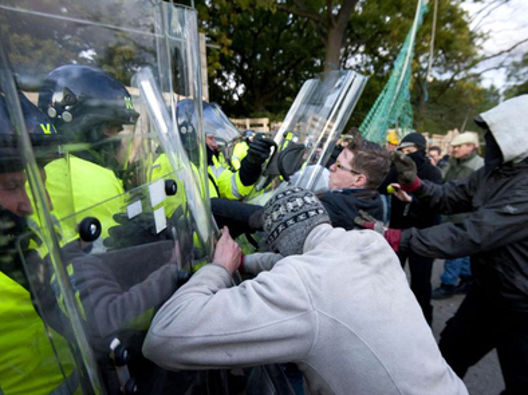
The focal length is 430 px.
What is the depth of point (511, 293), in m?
2.016
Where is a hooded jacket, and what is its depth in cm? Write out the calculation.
Location: (505, 214)
Opposite edges: (503, 308), (511, 99)
Span in the image = √((511 - 503)² + (308 - 99)²) = 209 px
True span ≈ 97.6 cm
Distance = focal length · true span / span in the image = 430 · 97.6 / 209 = 200.8 cm
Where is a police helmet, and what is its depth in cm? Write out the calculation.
Location: (85, 102)
Opposite edges: (40, 90), (138, 115)
Span in the image = √((138 - 40)² + (115 - 90)²) = 101 px
True span ≈ 26.6 cm
Distance = focal length · true span / span in the image = 430 · 26.6 / 101 = 113.2 cm
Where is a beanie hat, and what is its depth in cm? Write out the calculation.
Location: (292, 220)
Opposite edges: (271, 249), (310, 192)
Span in the image = √((310 - 271)² + (249 - 192)²) = 69 px
True span ≈ 21.9 cm
Distance = focal length · true span / span in the image = 430 · 21.9 / 69 = 136.5 cm
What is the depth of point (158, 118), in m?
1.259
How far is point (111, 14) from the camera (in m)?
1.115
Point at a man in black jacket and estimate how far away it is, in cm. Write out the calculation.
Location: (416, 218)
Opposite edges: (410, 133), (428, 323)
Span in the image = √((428 - 410)² + (323 - 133)²) = 191 px
True span ≈ 154.7 cm
Distance = focal length · true span / span in the image = 430 · 154.7 / 191 = 348.3 cm
